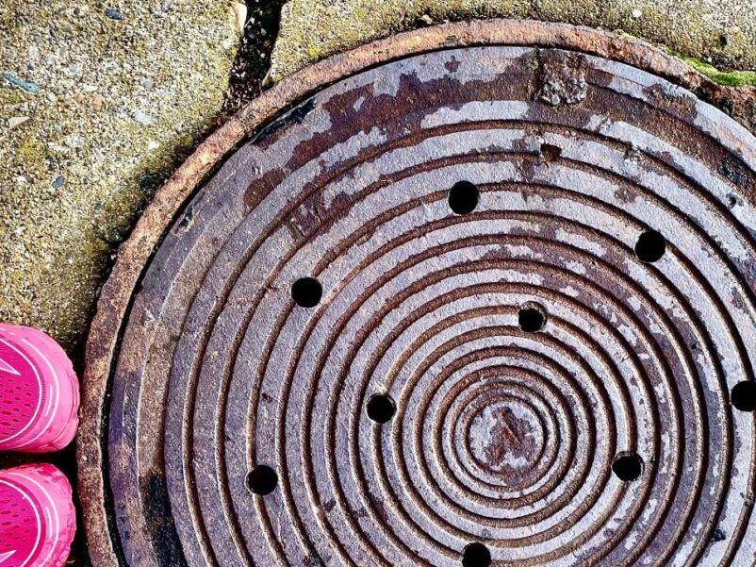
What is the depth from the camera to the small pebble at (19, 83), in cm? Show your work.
Edge pixels: (2, 76), (40, 90)
Actual span parallel to the image plane: about 3.0 cm
Apparent span = sqrt((40 - 2)^2 + (90 - 76)^2) = 40 px
Focal length: about 1410 px
Depth = focal length * actual span / apparent span = 1410 * 3.0 / 40 = 105.8 cm
